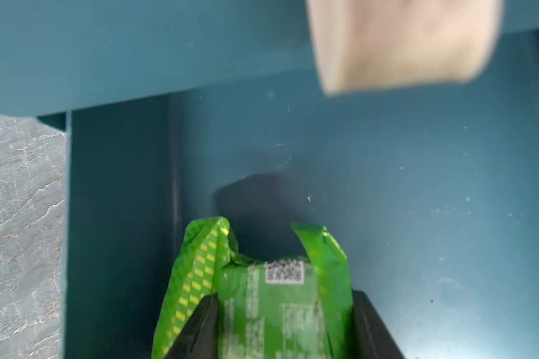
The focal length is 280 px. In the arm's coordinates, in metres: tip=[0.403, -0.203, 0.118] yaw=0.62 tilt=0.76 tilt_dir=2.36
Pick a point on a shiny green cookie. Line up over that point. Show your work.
Shiny green cookie: pixel (279, 328)
Where the gripper would land: (280, 313)
Error right in the image: about 0.003 m
Error up in the image: about 0.000 m
Image right, in the arm's axes = (cos(yaw), sin(yaw)) = (cos(0.62), sin(0.62)) = (0.814, 0.581)
Image up, in the arm's axes = (-sin(yaw), cos(yaw)) = (-0.581, 0.814)
Move = error right * image right + error up * image up = 0.003 * (0.814, 0.581) + 0.000 * (-0.581, 0.814) = (0.002, 0.002) m
New position = tip + move = (0.403, -0.203) + (0.002, 0.002) = (0.405, -0.201) m
Distance to move = sqrt(0.002^2 + 0.002^2) = 0.003 m
Lined up to begin with (within 0.02 m)? 0.003 < 0.02, so yes
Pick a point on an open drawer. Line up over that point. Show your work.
Open drawer: pixel (415, 217)
Where the gripper would land: (280, 313)
Error right in the image: about 0.057 m
Error up in the image: about 0.032 m
Image right, in the arm's axes = (cos(yaw), sin(yaw)) = (cos(0.62), sin(0.62)) = (0.814, 0.581)
Image up, in the arm's axes = (-sin(yaw), cos(yaw)) = (-0.581, 0.814)
Move = error right * image right + error up * image up = 0.057 * (0.814, 0.581) + 0.032 * (-0.581, 0.814) = (0.028, 0.059) m
New position = tip + move = (0.403, -0.203) + (0.028, 0.059) = (0.431, -0.144) m
Distance to move = sqrt(0.028^2 + 0.059^2) = 0.065 m
Lined up to begin with (within 0.02 m)? 0.065 >= 0.02, so no
